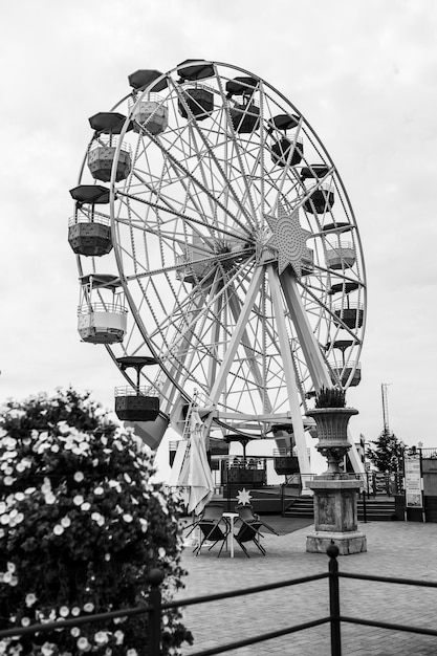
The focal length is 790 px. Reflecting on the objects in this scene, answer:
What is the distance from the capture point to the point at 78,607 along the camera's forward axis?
486 centimetres

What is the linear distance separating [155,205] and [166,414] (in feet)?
29.1

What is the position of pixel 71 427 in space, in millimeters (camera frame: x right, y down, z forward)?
(-1009, 681, 5453)

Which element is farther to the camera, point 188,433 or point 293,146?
point 293,146

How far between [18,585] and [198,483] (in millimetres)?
13196

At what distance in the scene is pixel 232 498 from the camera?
32.3 metres

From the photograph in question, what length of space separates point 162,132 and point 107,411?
2458 cm

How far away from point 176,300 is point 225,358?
2.92 metres

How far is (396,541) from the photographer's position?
1866 cm

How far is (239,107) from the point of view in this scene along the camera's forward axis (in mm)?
33969

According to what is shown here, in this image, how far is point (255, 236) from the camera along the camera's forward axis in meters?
31.3

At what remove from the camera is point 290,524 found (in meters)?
23.6

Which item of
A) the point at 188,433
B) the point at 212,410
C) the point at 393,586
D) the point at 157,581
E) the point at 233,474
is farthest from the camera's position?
the point at 233,474

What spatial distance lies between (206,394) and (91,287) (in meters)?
6.23

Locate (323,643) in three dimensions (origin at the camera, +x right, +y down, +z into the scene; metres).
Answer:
(1.03, 3.12, 7.82)

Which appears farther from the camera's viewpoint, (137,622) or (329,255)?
(329,255)

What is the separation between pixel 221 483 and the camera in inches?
1470

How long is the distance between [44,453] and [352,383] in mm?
33132

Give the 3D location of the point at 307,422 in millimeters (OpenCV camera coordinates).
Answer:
(3950, 4206, 35156)

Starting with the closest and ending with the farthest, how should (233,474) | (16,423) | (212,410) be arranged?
(16,423) < (212,410) < (233,474)

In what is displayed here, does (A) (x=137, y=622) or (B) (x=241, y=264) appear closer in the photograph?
(A) (x=137, y=622)

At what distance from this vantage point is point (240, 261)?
32.2 m

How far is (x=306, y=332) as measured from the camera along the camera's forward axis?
106ft
